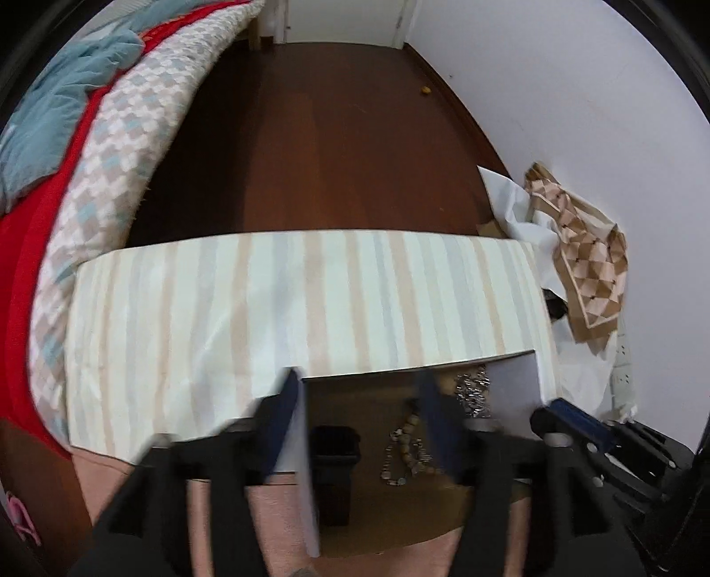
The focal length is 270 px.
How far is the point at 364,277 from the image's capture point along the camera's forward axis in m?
0.246

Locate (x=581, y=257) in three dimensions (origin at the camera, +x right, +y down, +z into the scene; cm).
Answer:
(61.1, -12.0, 55.0)

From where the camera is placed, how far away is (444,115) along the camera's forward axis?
109.6cm

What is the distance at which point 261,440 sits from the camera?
7.5 cm

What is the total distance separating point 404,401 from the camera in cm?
21.6

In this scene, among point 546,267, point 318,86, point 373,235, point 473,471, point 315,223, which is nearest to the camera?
point 473,471

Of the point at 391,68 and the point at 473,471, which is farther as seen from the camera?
the point at 391,68

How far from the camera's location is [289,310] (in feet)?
0.738

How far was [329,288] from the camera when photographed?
0.237 meters

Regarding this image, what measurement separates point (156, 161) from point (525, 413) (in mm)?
573

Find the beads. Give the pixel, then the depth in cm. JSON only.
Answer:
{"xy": [406, 448], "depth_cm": 20.2}

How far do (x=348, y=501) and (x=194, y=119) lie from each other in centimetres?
137.0

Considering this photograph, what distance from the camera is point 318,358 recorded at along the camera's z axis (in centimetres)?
21.7

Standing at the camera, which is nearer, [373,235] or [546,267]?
[373,235]

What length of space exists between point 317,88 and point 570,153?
1.131 metres

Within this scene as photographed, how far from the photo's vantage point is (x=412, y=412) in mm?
213

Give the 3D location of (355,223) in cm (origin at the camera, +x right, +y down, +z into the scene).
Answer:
(-0.5, -23.1, 78.9)

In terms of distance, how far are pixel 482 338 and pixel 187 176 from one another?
100.0cm
